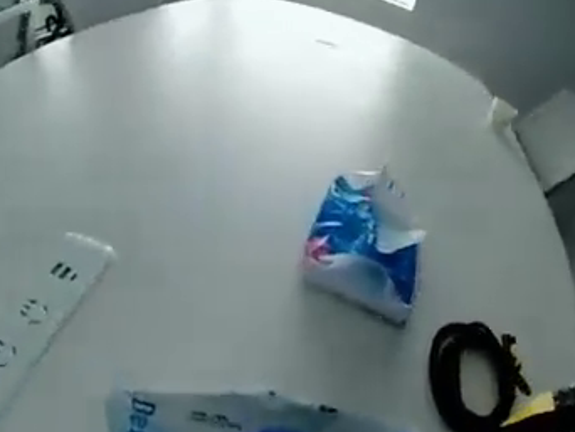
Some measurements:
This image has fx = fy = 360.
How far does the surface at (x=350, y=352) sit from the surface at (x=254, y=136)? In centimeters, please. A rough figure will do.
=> Somewhere around 29 centimeters.
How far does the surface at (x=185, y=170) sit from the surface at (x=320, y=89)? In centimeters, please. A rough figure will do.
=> Somewhere around 31 centimeters.
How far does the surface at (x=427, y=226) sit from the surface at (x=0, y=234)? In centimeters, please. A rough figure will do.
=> Somewhere around 47 centimeters.
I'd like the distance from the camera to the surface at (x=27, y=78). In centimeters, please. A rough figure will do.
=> 55 centimeters, roughly.
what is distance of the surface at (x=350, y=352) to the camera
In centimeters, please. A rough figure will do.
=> I'd estimate 26 centimeters.
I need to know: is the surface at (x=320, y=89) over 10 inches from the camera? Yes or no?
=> yes
